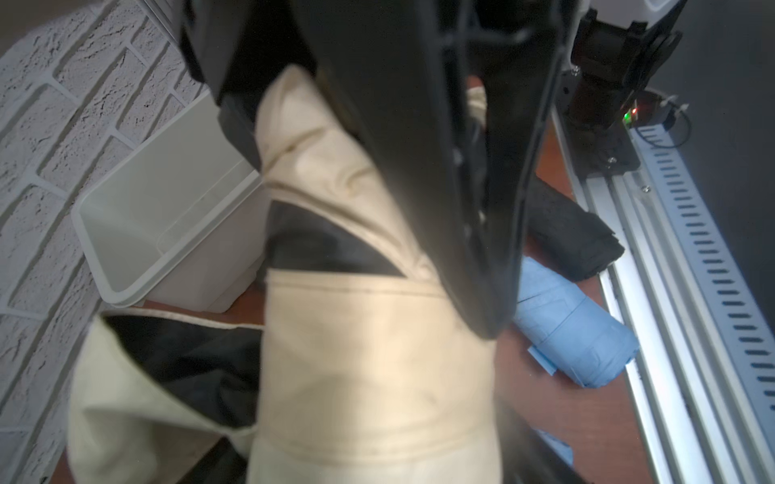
Test item: indicate whether the metal rail is located left or right of the gripper.
Easy: right.
Estimate how much forward motion is left before the fingertips come level with the black umbrella @ (574,234). [centimetres]
Roughly 21.2 centimeters.
Sideways and up-down adjustment to point the claw at the cream umbrella @ (369,376)? [centimetres]
0.2 centimeters to the left and 4.4 centimeters up in the end effector's frame.
How far left/right must the TCP travel to sit in line with the black umbrella @ (574,234)? [centimetres]
Should be 21.4 centimeters to the right.
how far in front of the tool tip is the metal rail, along the approach
[centimetres]
17.7 centimeters or so.
With respect to the gripper, is the blue umbrella @ (574,327) located on the left or on the right?
Right, I think.
How much approach distance remains between the fingertips and the blue umbrella @ (574,327)? [centimetres]
Estimated 14.2 centimeters.
